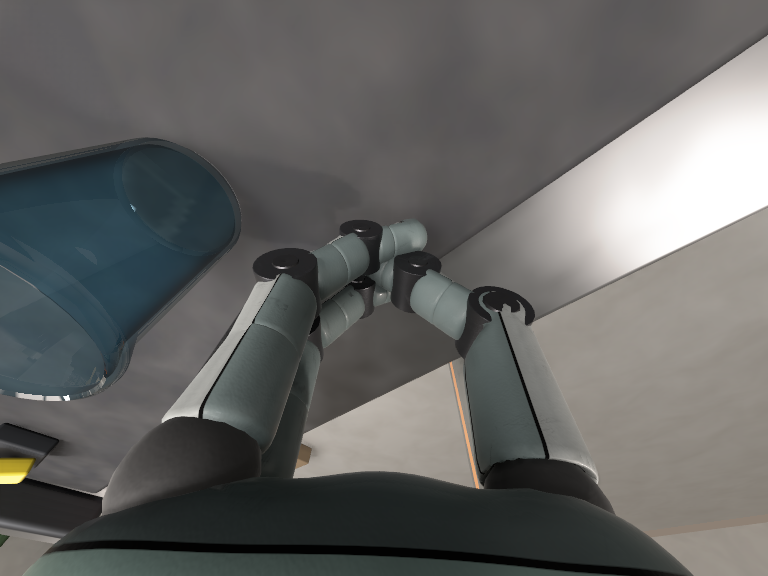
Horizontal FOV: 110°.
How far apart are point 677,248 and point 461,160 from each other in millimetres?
149

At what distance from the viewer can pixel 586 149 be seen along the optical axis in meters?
0.118

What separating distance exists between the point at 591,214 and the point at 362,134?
131 millimetres

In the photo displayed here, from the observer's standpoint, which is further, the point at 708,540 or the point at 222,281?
the point at 708,540

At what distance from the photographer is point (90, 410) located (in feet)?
0.856

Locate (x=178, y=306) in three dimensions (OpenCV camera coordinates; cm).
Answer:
(-13.5, 1.2, 17.9)

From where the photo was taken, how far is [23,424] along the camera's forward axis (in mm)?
281

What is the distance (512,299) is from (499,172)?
7.1 centimetres

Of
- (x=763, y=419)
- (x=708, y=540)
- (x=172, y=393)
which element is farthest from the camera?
(x=708, y=540)

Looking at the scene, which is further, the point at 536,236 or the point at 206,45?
the point at 536,236

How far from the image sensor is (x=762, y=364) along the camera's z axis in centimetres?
151.7

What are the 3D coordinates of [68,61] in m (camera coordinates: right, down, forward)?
(-0.122, -0.088, 0.105)

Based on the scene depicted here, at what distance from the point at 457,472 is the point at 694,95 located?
3017 millimetres

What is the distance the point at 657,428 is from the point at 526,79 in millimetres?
2869

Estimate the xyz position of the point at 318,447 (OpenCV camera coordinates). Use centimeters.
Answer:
(-54.8, 133.5, 226.9)

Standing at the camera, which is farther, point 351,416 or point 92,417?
point 351,416

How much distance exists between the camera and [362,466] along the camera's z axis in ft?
8.106

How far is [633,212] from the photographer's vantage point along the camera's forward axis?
0.149 m

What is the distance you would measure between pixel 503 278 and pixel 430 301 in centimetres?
10.5

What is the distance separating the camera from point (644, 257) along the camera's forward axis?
165mm

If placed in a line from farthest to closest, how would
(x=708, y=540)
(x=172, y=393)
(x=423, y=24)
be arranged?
(x=708, y=540)
(x=172, y=393)
(x=423, y=24)

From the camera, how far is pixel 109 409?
0.849 feet

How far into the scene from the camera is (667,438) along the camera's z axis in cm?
202.7
